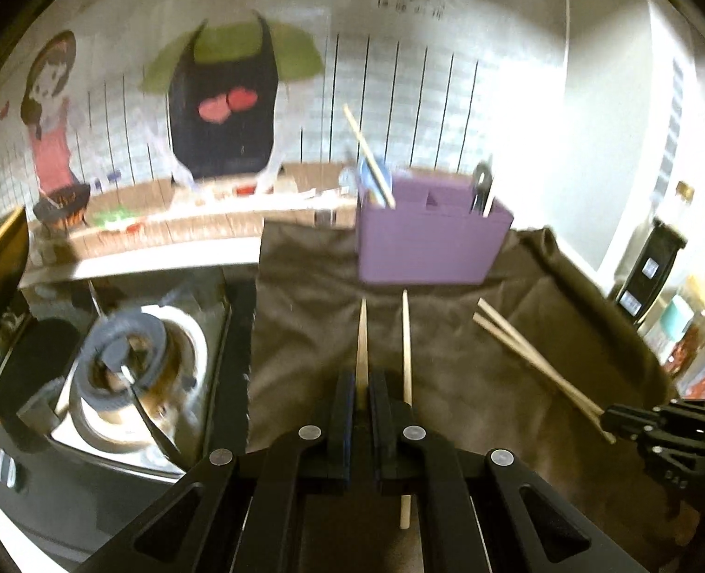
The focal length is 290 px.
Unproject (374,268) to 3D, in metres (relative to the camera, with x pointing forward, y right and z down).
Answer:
(0.335, 0.026, -0.021)

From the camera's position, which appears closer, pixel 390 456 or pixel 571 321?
pixel 390 456

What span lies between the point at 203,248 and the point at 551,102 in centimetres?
63.4

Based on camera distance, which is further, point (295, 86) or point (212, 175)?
point (212, 175)

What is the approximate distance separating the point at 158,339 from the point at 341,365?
0.173m

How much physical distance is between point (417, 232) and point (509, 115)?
29.2 cm

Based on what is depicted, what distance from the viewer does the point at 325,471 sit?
65 millimetres

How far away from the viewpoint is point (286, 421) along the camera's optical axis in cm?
19.6

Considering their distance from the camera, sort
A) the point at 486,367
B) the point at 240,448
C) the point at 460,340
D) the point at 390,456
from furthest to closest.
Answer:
the point at 460,340 → the point at 486,367 → the point at 240,448 → the point at 390,456

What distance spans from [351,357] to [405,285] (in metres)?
0.128

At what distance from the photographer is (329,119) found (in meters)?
0.349

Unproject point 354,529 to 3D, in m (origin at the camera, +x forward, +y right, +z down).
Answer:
(0.136, 0.000, 0.157)

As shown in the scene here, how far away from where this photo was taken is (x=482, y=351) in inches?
10.53

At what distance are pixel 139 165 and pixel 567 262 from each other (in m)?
0.685

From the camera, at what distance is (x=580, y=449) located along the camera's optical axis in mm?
168

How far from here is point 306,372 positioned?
0.233 metres

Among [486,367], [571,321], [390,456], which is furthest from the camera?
[571,321]

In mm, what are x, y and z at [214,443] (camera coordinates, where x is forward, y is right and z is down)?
(178, -108, 119)

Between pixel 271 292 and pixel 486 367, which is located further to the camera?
pixel 271 292

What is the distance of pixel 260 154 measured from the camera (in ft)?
1.197

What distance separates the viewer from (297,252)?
36.7 centimetres

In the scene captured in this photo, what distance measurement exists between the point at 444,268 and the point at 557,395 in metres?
0.200

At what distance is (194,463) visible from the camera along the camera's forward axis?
0.509ft
